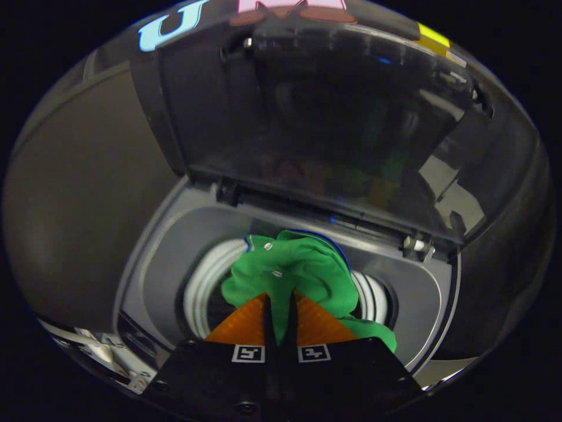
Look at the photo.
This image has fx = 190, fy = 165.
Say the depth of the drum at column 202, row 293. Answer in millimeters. Maybe 203mm.
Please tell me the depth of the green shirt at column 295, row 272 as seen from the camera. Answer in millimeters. Its depth is about 155mm.
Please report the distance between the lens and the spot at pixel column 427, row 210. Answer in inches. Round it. The spot at pixel column 427, row 210 sits about 6in away.
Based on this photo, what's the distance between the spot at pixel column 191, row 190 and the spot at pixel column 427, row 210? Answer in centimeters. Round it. Roughly 31cm in a straight line.
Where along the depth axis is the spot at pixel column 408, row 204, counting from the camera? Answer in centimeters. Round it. 17cm from the camera.
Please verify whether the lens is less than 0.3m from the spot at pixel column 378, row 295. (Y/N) Y
